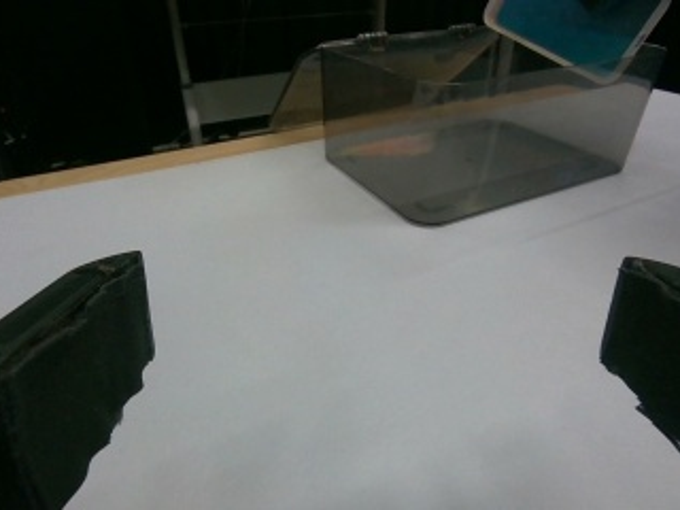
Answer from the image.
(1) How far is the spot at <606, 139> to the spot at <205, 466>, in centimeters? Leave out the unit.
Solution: 36.8
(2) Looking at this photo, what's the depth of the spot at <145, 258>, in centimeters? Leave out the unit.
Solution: 29.9
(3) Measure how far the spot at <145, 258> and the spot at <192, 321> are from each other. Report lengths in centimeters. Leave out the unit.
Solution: 7.6
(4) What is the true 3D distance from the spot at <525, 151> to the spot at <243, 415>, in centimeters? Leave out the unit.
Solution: 26.1
